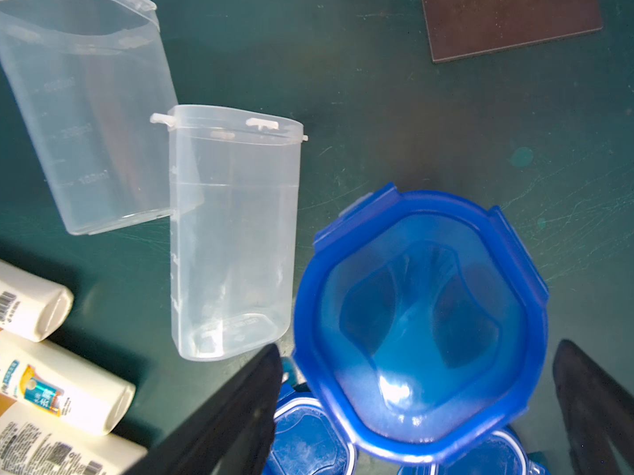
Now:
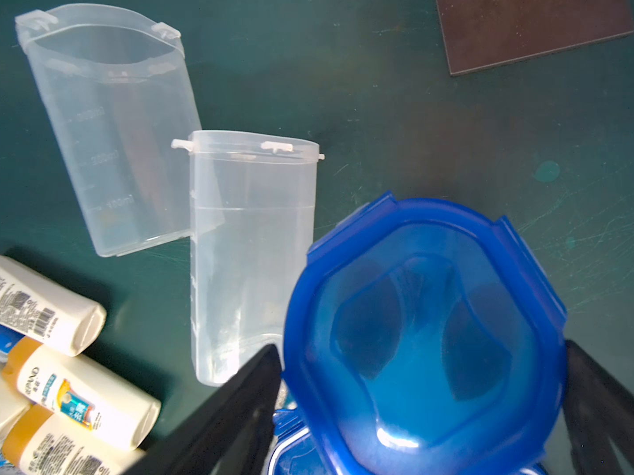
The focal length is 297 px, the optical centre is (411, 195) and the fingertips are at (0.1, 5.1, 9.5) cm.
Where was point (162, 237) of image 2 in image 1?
[139, 214]
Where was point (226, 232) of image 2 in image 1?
[207, 211]
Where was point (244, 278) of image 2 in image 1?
[227, 257]
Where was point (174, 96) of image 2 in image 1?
[149, 71]
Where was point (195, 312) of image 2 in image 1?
[176, 290]
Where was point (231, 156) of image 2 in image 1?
[212, 135]
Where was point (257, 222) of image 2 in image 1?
[241, 202]
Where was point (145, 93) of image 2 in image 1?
[118, 65]
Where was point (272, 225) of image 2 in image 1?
[256, 205]
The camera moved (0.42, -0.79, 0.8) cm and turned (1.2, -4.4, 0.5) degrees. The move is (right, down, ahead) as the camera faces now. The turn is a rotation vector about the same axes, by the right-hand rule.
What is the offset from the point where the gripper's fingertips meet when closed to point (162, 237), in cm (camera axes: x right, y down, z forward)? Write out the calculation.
Match in image 1: (139, 214)
Lens distortion: small
With the camera's turn undone = (139, 214) rotated by (-1.2, 4.4, -0.5) degrees = (178, 221)
Parallax in x = 178 - 162 = 16 px
Pixels from centre = 178 - 411 = -233 px
Depth = (focal length * move right - pixels from centre * move ahead) / parallax = (297 * 0.42 - (-233) * 0.8) / 16 = (124.74 - (-186.4)) / 16 = 311.14 / 16 = 19.4 cm
Right of the camera = (x - centre x) * depth / focal length = (162 - 411) * 19.4 / 297 = -16.3 cm
Down from the camera = (y - centre y) * depth / focal length = (237 - 195) * 19.4 / 297 = 2.7 cm
From the fingertips = (right, down, depth) - fingertips = (-16.3, 2.7, 19.4) - (0.1, 5.1, 9.5) = (-16.4, -2.4, 9.9) cm
Between the fingers? no
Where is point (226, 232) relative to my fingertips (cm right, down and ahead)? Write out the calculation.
Match in image 1: (207, 211)
Lens distortion: small, but non-square pixels can throw off triangulation
Estimated depth: about 18.0 cm
Right of the camera: about -11.3 cm
Down from the camera: about 2.1 cm
From the fingertips = (right, down, depth) - fingertips = (-11.3, 2.1, 18.0) - (0.1, 5.1, 9.5) = (-11.4, -3.0, 8.5) cm
Between the fingers? no
